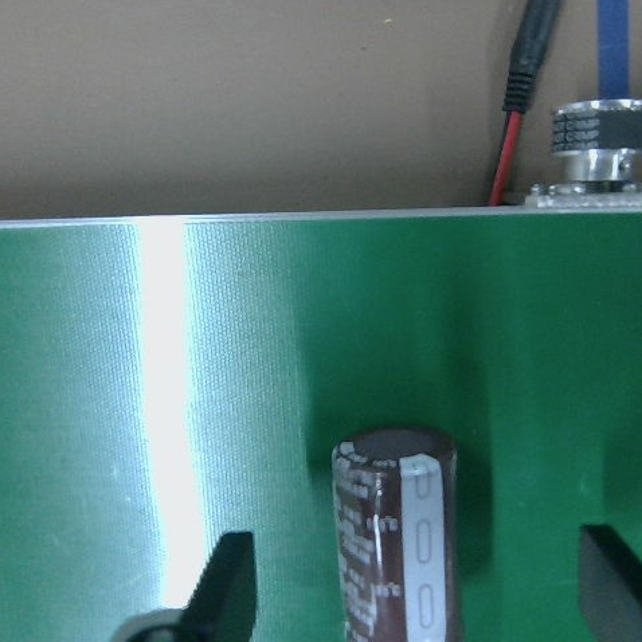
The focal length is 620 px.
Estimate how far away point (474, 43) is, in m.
0.207
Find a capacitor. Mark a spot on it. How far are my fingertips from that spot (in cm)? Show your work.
Where the fingertips would meet: at (414, 548), depth ≈ 16.0 cm
Capacitor: at (399, 536), depth ≈ 14.9 cm
Ahead = object depth - fingertip depth = 14.9 - 16.0 = -1.1 cm
Right of the fingertips ≈ -0.4 cm
Down from the fingertips ≈ -0.7 cm
Straight-line distance = √(ahead² + right² + down²) = √((-1.1)² + (-0.4)² + (-0.7)²) = 1.4 cm
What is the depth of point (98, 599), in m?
0.186
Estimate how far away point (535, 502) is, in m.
0.169
